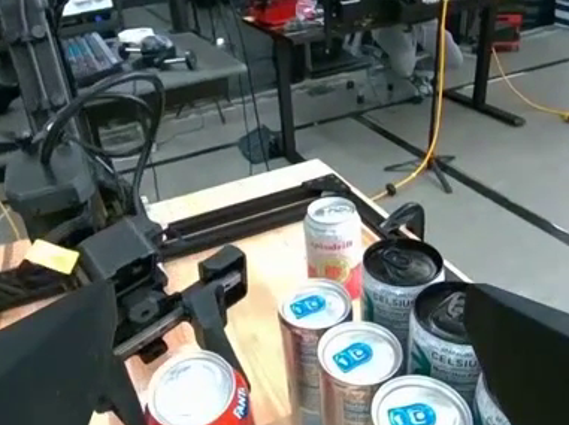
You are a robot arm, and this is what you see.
**Question:** For the hand to aim right at the can at [421, 418], up or down according to its camera?
**Answer:** down

**Question:** To center the gripper on the can at [421, 418], go left or right?
**Answer:** right

**Question:** Robot self-check: advance 6.5 cm in gripper direction; still short of the can at [421, 418]?
**Answer:** Yes.

